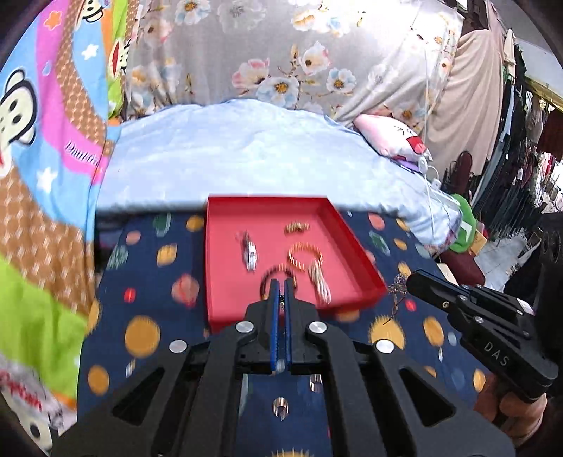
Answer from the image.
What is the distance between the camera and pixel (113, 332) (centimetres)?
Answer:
~19.3 cm.
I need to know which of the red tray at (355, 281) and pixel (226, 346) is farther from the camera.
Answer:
The red tray at (355, 281).
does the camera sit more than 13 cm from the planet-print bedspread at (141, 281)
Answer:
Yes.
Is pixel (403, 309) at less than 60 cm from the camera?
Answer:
Yes.
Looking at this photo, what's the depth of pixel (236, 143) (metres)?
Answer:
~0.627 m.
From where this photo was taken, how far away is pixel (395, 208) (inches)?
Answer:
~20.7 in.
